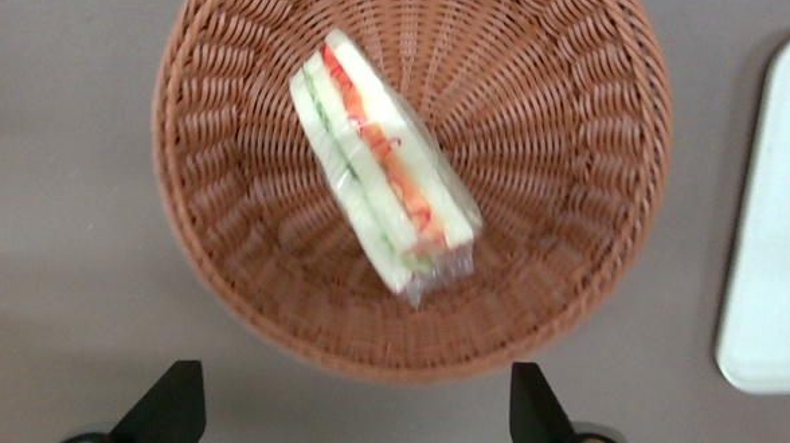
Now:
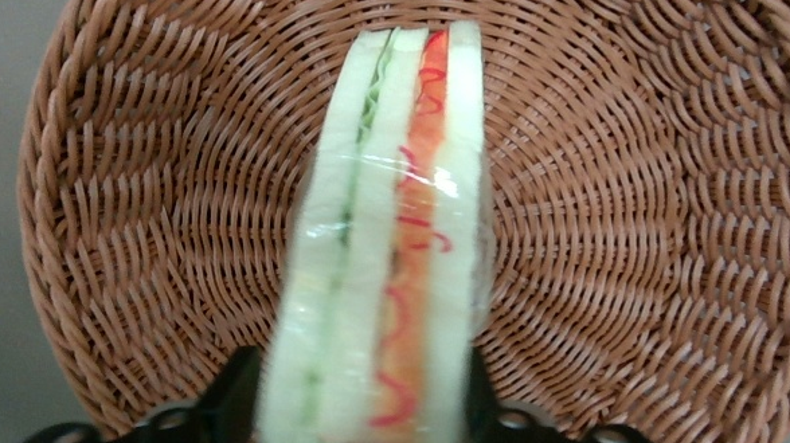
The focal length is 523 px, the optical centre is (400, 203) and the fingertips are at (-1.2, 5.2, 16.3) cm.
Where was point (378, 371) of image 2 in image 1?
[408, 213]
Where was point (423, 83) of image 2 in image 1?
[336, 78]
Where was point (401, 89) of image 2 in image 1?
[328, 90]
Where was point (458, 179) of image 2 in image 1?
[382, 109]
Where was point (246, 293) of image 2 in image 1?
[324, 232]
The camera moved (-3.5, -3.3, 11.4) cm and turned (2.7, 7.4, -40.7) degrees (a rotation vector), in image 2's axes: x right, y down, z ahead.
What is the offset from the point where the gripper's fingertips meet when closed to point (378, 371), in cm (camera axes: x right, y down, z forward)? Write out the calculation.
Match in image 1: (408, 213)
Lens distortion: small
With the camera's turn undone = (408, 213) rotated by (-2.7, -7.4, 40.7) degrees = (329, 216)
Parallax in y = 216 - 371 = -155 px
Pixels from centre = 216 - 203 = 13 px
Depth = (focal length · move down - pixels from centre · move ahead) / parallax = (523 · (-3.3) - 13 · 11.4) / (-155) = (-1725.9 - 148.2) / (-155) = -1874.1 / (-155) = 12.1 cm
Right of the camera = (x - centre x) · depth / focal length = (378 - 400) · 12.1 / 523 = -0.5 cm
Down from the camera = (y - centre y) · depth / focal length = (371 - 203) · 12.1 / 523 = 3.9 cm
Offset = (right, down, depth) - fingertips = (-0.5, 3.9, 12.1) - (-1.2, 5.2, 16.3) = (0.7, -1.3, -4.2) cm
Is that point where the fingertips would close? no
